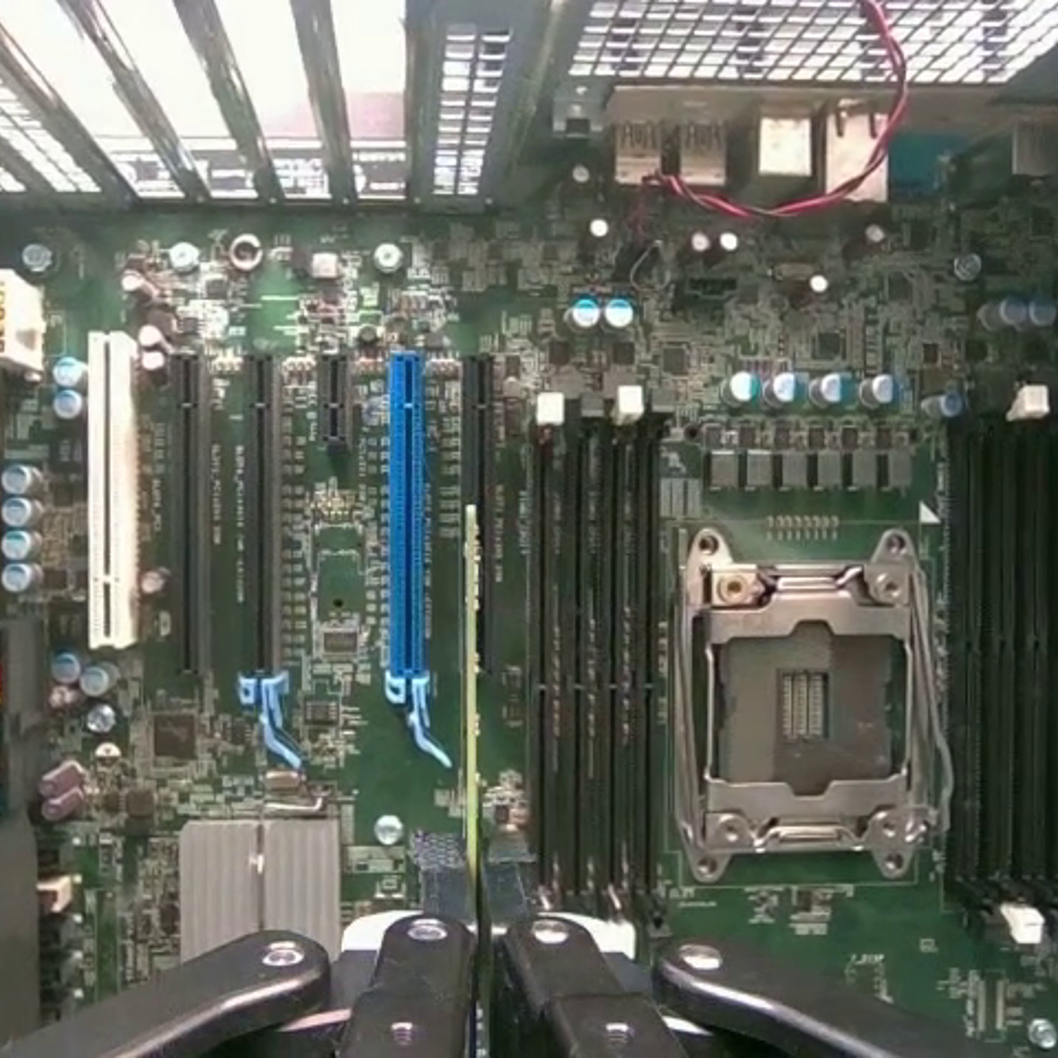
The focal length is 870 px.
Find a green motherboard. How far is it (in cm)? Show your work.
Position in the image: (369, 375)
Edges: (47, 616), (953, 616)
Apparent size = 953 − 47 = 906 px
Physical size ≈ 26.5 cm
Distance = focal length × physical size ÷ apparent size = 870 × 26.5 ÷ 906 = 25.4 cm
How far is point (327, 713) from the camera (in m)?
0.250
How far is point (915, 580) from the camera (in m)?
0.253
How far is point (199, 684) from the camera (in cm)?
25.0
